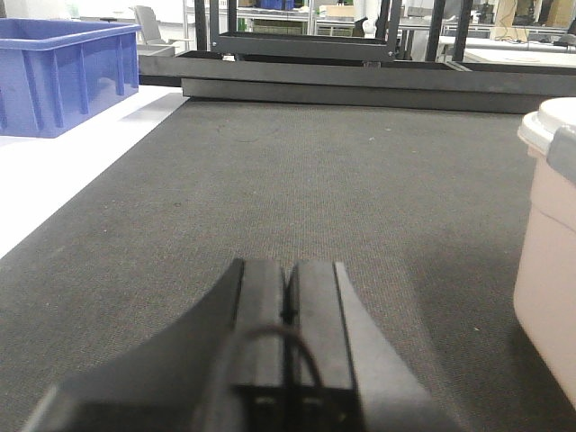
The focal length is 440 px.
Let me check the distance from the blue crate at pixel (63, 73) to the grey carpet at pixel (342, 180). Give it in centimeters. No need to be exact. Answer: 51 cm
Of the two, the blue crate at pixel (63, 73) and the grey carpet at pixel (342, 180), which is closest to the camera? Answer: the grey carpet
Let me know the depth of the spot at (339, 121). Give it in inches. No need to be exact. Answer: 33 in
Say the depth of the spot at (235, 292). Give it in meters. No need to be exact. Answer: 0.10 m
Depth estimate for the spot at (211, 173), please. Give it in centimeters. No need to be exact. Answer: 58 cm
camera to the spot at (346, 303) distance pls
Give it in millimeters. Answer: 94 mm
